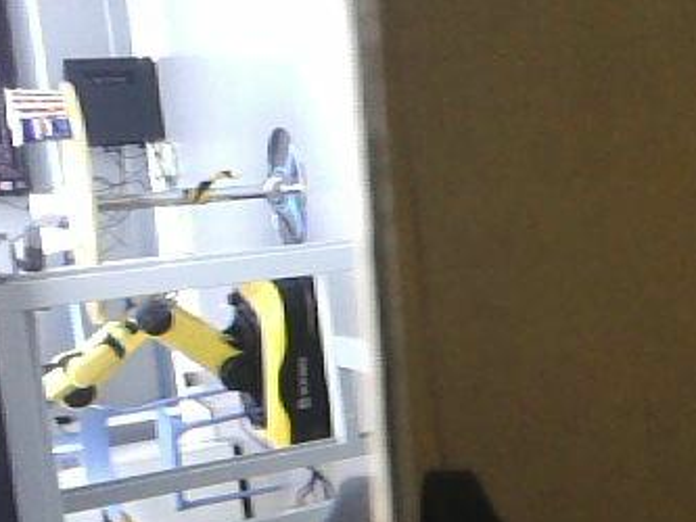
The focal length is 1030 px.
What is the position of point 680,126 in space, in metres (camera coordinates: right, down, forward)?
(0.055, -0.023, 0.171)

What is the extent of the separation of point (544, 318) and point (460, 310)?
1.4cm

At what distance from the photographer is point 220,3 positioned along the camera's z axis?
331.9 centimetres

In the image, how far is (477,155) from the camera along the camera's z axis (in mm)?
164

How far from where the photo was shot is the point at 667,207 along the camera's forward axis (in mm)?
170

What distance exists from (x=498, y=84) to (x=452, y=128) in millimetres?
11

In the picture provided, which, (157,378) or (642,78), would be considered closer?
(642,78)

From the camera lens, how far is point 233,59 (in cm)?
327.5

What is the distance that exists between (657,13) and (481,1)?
3.0cm

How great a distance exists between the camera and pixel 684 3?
0.560ft

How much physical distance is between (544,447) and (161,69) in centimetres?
407.9

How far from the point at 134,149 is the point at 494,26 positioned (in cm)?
401.4

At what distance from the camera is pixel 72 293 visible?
1527 millimetres

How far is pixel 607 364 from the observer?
0.554 ft

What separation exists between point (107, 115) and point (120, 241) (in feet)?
1.565

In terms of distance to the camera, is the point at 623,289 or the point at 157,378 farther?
the point at 157,378

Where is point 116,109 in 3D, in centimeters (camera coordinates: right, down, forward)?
(-87.6, -57.5, 399.2)

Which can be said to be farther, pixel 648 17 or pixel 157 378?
pixel 157 378

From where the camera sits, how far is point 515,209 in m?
0.166

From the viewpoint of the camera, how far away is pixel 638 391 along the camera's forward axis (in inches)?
6.69

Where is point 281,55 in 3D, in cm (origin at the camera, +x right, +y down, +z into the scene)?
(-18.3, -56.8, 287.2)
